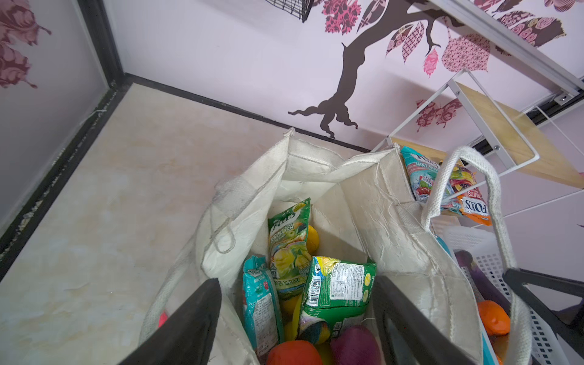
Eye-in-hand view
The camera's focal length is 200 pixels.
If the robot picked up the green snack packet seen at <290, 257>, it would carry it to the strap handle seen at <518, 314> by moving it to the right in the frame.
Which way the strap handle seen at <518, 314> moves to reach the yellow fruit seen at <313, 241>, left or right in the image: left.
Along the camera's depth axis, the strap handle seen at <518, 314> relative to the yellow fruit seen at <313, 241> is closer.
Pushing the strap handle seen at <518, 314> to the green snack packet seen at <290, 257> moves it, in depth from the camera, farther
Sliding the green snack packet seen at <290, 257> over to the strap handle seen at <518, 314> would move it in the image in this vertical direction: down.
